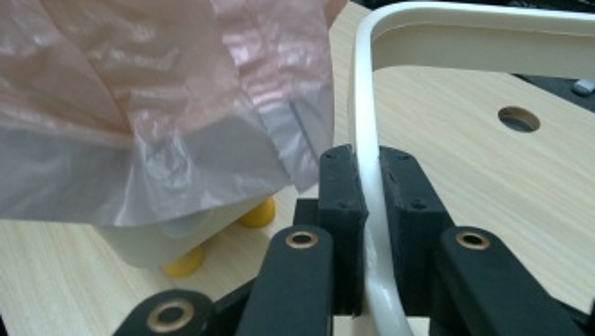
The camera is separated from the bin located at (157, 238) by 24 cm.
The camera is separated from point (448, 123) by 45 cm.
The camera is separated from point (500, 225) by 35 cm.
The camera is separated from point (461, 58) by 20 cm.
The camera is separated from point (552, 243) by 34 cm.
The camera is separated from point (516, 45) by 19 cm.
